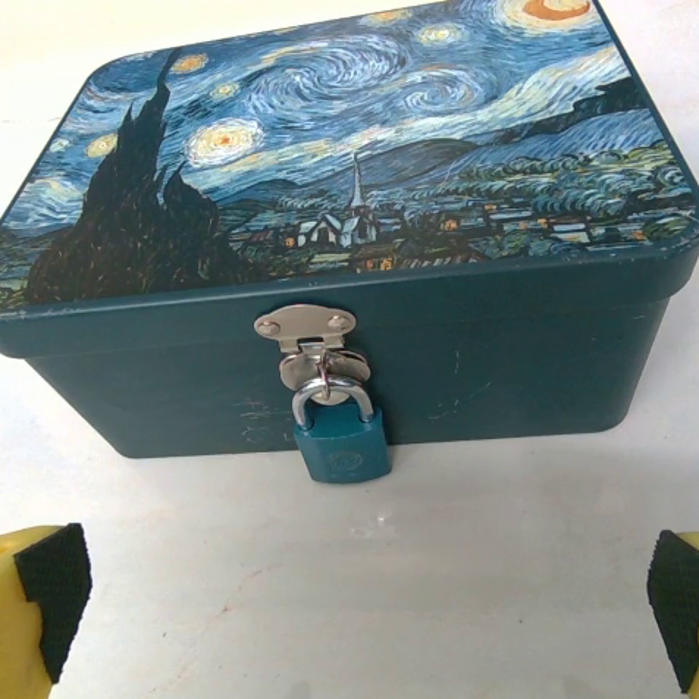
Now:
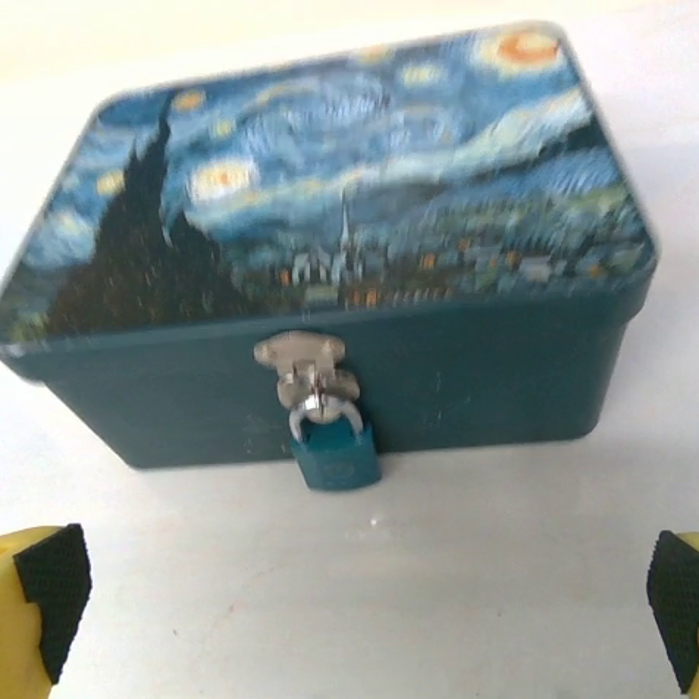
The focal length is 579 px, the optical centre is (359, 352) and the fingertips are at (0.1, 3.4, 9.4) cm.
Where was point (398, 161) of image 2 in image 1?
[415, 122]
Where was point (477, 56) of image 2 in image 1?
[502, 14]
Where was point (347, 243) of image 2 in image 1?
[359, 206]
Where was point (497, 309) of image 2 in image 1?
[527, 275]
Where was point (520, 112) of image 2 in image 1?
[550, 69]
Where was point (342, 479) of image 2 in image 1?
[349, 471]
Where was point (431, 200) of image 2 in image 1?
[452, 162]
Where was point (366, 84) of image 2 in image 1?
[380, 45]
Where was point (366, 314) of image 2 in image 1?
[380, 281]
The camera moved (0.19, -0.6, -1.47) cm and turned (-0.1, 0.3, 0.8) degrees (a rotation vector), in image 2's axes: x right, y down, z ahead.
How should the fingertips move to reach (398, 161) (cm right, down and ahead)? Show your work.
Same point in image 1: (415, 122)
Lens distortion: small
With the camera's turn undone = (415, 122) rotated by (0.1, -0.3, -0.8) degrees = (409, 120)
Parallax in y = 120 − 161 = -41 px
Pixels from centre = 120 − 352 = -232 px
Depth = (focal length × move down − pixels from centre × move ahead) ÷ parallax = (579 × (-0.6) − (-232) × (-1.47)) ÷ (-41) = (-347.4 − 341.04) ÷ (-41) = -688.44 ÷ (-41) = 16.8 cm
Right of the camera = (x − centre x) × depth ÷ focal length = (398 − 359) × 16.8 ÷ 579 = 1.1 cm
Down from the camera = (y − centre y) × depth ÷ focal length = (161 − 352) × 16.8 ÷ 579 = -5.5 cm
From the fingertips = (right, down, depth) − fingertips = (1.1, -5.5, 16.8) − (0.1, 3.4, 9.4) = (1.0, -8.9, 7.4) cm
Is that point where the fingertips would close? no
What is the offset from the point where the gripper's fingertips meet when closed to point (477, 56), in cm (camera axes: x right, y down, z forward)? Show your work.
Same point in image 1: (502, 14)
Lens distortion: small
With the camera's turn undone = (502, 14) rotated by (0.1, -0.3, -0.8) degrees = (494, 11)
Parallax in y = 11 − 56 = -45 px
Pixels from centre = 11 − 352 = -341 px
Depth = (focal length × move down − pixels from centre × move ahead) ÷ parallax = (579 × (-0.6) − (-341) × (-1.47)) ÷ (-45) = (-347.4 − 501.27) ÷ (-45) = -848.67 ÷ (-45) = 18.9 cm
Right of the camera = (x − centre x) × depth ÷ focal length = (477 − 359) × 18.9 ÷ 579 = 3.9 cm
Down from the camera = (y − centre y) × depth ÷ focal length = (56 − 352) × 18.9 ÷ 579 = -9.7 cm
From the fingertips = (right, down, depth) − fingertips = (3.9, -9.7, 18.9) − (0.1, 3.4, 9.4) = (3.8, -13.1, 9.5) cm
Is that point where the fingertips would close? no
